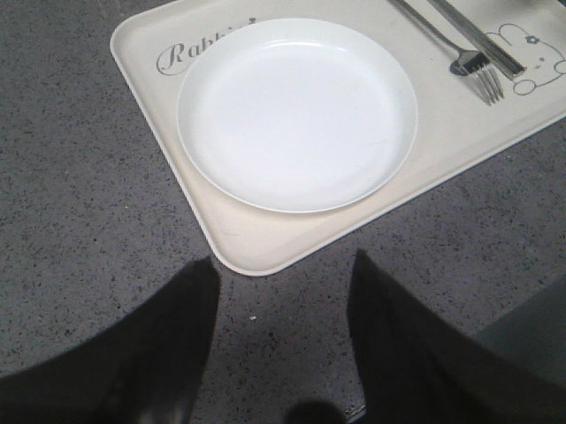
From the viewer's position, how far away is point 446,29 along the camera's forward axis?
1.306ft

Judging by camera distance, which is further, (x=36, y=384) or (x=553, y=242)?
(x=553, y=242)

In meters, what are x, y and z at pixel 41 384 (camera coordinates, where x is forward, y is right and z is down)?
(0.064, -0.036, 0.028)

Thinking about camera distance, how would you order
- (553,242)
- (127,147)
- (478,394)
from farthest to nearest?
(127,147), (553,242), (478,394)

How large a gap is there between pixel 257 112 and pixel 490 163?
186 millimetres

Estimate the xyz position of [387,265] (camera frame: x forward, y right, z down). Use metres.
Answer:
(0.297, 0.071, 0.050)

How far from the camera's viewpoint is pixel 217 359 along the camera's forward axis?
27.0 cm

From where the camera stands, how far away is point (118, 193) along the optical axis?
0.323 metres

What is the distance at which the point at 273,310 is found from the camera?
0.283 meters

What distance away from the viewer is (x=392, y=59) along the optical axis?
1.172ft

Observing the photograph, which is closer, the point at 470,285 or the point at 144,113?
the point at 470,285

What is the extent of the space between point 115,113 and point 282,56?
148 mm

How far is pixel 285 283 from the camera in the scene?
0.955 feet

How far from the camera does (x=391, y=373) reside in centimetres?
9.0

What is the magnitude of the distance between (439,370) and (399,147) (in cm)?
27.2

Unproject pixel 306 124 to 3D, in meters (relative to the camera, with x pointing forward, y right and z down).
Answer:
(0.348, 0.018, -0.055)

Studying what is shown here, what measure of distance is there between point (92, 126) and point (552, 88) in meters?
0.381

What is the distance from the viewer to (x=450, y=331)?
0.273ft

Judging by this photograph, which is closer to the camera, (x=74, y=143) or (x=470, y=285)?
(x=470, y=285)

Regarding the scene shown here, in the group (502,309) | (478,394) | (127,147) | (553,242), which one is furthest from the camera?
(127,147)

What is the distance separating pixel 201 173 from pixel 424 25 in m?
0.251

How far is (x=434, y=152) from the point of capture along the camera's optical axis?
0.339 meters

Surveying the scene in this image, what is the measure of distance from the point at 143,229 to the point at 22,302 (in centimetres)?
8.8
